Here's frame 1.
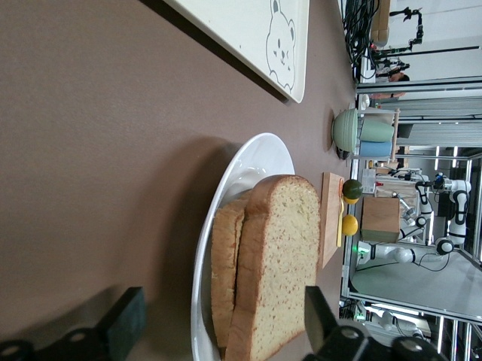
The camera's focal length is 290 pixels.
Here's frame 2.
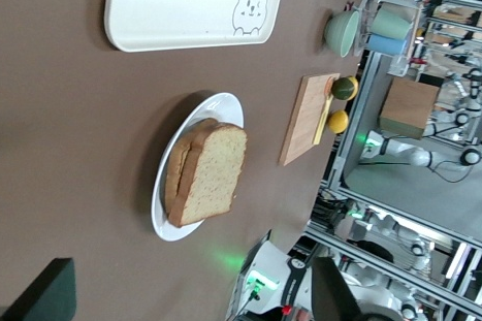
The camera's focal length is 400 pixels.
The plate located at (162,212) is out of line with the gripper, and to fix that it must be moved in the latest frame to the right.
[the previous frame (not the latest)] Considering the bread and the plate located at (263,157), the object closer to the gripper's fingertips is the bread.
